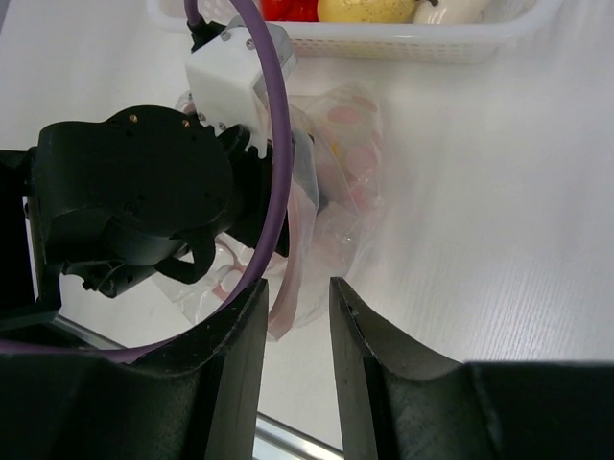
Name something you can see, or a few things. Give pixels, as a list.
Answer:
- zip-top bag (345,192)

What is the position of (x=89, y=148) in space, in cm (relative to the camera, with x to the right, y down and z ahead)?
(-8.2, -3.2, 14.1)

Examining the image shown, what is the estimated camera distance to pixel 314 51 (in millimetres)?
380

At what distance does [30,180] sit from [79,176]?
0.260ft

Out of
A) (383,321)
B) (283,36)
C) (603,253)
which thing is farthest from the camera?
(603,253)

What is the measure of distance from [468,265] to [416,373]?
0.298 metres

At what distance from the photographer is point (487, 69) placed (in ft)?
1.135

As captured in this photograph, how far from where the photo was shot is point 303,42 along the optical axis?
0.352 m

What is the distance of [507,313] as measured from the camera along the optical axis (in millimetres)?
321

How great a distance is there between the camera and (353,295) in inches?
4.85

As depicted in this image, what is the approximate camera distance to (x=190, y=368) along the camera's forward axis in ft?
0.205

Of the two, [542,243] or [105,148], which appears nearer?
[105,148]

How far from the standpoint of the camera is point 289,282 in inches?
7.18

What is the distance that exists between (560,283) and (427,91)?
0.686 feet

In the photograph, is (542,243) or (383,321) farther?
(542,243)

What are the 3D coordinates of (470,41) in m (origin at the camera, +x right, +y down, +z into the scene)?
(0.114, -0.134, 0.260)

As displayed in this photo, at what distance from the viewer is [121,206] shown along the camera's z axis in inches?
5.70

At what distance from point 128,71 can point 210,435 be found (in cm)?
53.4
